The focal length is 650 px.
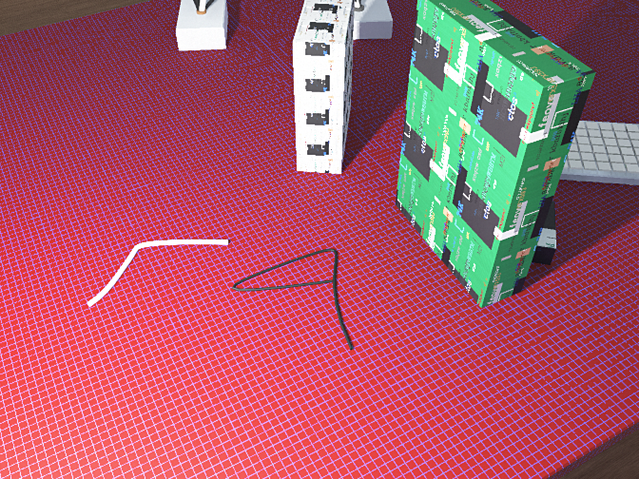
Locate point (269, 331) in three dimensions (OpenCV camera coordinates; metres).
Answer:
(-0.056, 0.102, 0.722)

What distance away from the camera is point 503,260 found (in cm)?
69.5

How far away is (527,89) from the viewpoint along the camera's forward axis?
55.5cm

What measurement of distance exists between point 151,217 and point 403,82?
1.596 ft

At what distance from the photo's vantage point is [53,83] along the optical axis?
1083 mm

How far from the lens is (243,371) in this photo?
685mm

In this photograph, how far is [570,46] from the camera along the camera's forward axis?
1.161 m

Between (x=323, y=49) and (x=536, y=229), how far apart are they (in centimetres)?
32.6

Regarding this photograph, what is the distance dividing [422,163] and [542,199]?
160 mm

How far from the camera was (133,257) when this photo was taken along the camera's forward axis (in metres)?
0.798

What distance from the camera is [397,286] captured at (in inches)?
30.21

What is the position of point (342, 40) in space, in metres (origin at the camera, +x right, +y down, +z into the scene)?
(0.028, -0.239, 0.778)

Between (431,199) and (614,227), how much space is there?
0.841ft

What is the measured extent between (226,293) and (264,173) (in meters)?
0.222

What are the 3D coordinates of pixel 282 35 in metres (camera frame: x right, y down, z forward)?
(-0.068, -0.376, 1.193)

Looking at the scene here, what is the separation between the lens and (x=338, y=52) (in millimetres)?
779

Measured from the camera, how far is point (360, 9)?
117.8 centimetres
